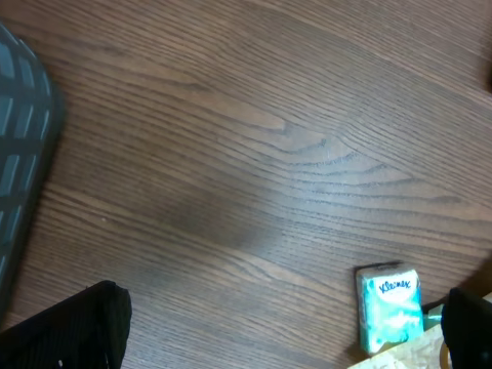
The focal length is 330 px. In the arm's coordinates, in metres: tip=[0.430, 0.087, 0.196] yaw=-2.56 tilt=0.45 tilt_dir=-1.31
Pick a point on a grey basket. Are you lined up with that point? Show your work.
Grey basket: pixel (7, 97)
Where the gripper would land: (247, 217)
Error right in the image ≈ -0.136 m
Error up in the image ≈ 0.079 m
Image right, in the arm's axes = (cos(yaw), sin(yaw)) = (cos(-2.56), sin(-2.56)) = (-0.836, -0.549)
Image up, in the arm's axes = (-sin(yaw), cos(yaw)) = (0.549, -0.836)
Move = error right × image right + error up × image up = -0.136 × (-0.836, -0.549) + 0.079 × (0.549, -0.836) = (0.157, 0.009) m
Goal = tip + move = (0.430, 0.087) + (0.157, 0.009) = (0.587, 0.096) m
Distance to move = √(0.157² + 0.009²) = 0.157 m
Lined up (within 0.02 m)? 0.157 ≥ 0.02, so no
